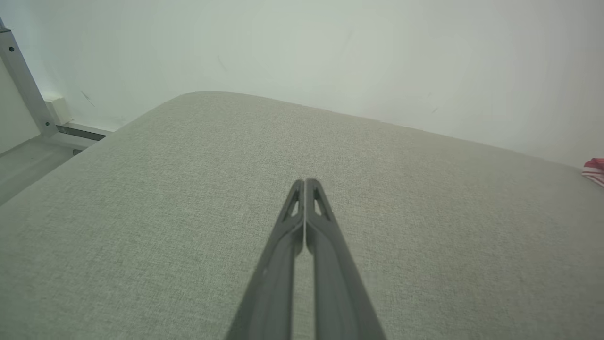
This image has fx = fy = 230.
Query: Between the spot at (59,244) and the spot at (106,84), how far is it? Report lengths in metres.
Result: Roughly 0.720 m.
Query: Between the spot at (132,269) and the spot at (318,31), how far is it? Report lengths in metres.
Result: Roughly 0.579 m.
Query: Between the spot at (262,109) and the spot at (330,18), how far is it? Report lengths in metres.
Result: Roughly 0.294 m.
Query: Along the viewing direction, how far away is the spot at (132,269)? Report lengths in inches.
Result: Its depth is about 6.7 in.
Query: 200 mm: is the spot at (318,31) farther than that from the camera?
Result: Yes.
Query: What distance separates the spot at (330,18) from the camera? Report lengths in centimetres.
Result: Approximately 51.6 cm.
